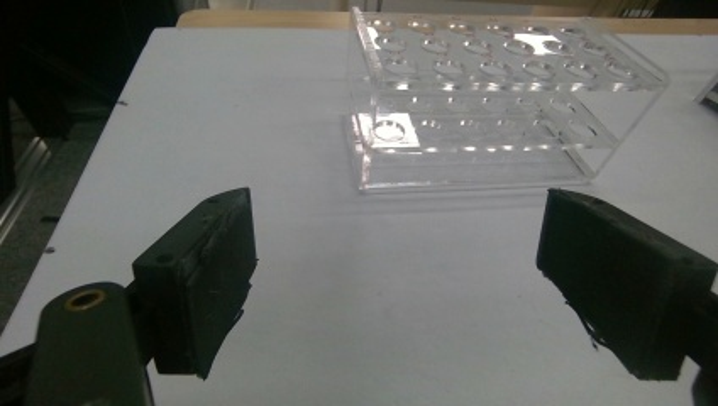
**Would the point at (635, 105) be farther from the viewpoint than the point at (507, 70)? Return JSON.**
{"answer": true}

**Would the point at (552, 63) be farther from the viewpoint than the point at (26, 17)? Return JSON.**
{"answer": false}

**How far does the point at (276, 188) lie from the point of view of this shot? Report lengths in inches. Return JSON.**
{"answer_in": 8.3}

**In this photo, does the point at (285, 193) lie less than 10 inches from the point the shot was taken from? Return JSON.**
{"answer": true}

